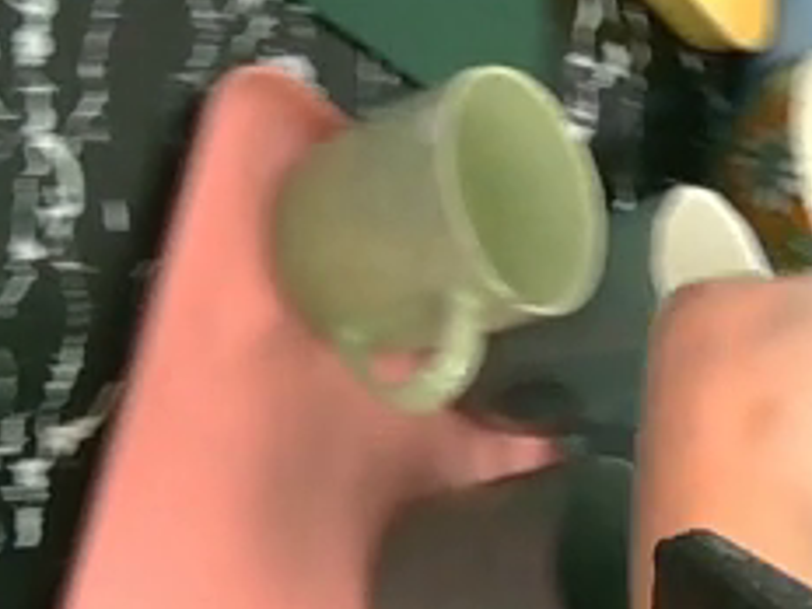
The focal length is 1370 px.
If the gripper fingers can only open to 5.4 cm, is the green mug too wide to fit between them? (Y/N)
Y

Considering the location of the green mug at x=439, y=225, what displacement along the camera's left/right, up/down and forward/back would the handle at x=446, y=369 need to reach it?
left 0.1 cm, up 4.7 cm, forward 1.8 cm

